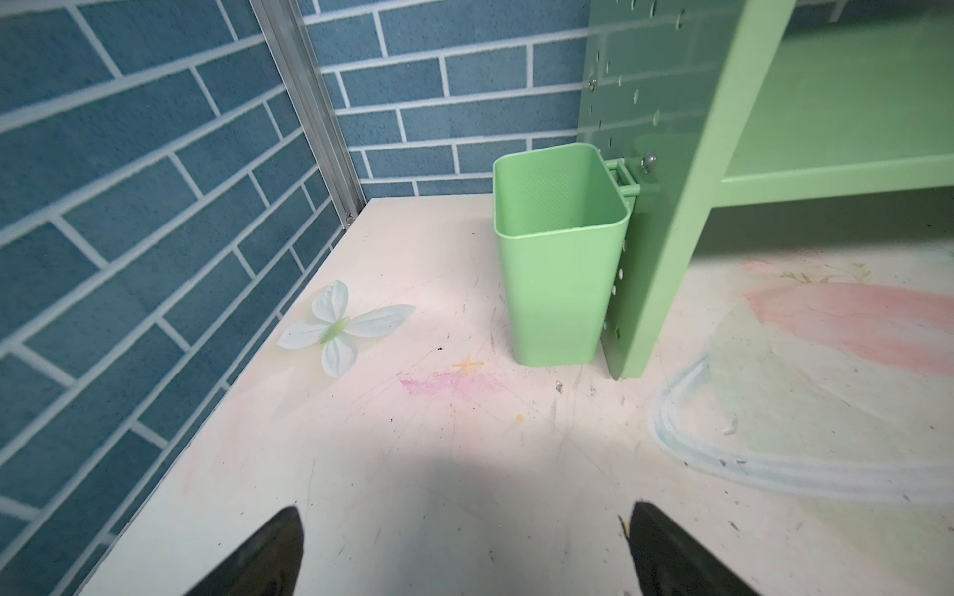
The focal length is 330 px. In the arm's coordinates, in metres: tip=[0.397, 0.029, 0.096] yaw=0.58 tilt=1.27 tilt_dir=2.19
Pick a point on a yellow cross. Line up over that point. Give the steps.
Yellow cross: pixel (468, 365)
Where the gripper would land: (483, 589)
Offset right in the picture ≈ -0.005 m
Offset up in the picture ≈ 0.126 m
Picture right, in the arm's axes = (cos(yaw), sin(yaw)) = (cos(0.58), sin(0.58)) = (0.836, 0.548)
Picture up, in the arm's axes = (-sin(yaw), cos(yaw)) = (-0.548, 0.836)
Move = offset right · picture right + offset up · picture up = -0.005 · (0.836, 0.548) + 0.126 · (-0.548, 0.836) = (-0.073, 0.103) m
Target = tip + move = (0.397, 0.029) + (-0.073, 0.103) = (0.324, 0.132) m
Distance to move = √((-0.073)² + 0.103²) = 0.126 m
Already lined up (within 0.02 m)? 0.126 ≥ 0.02, so no
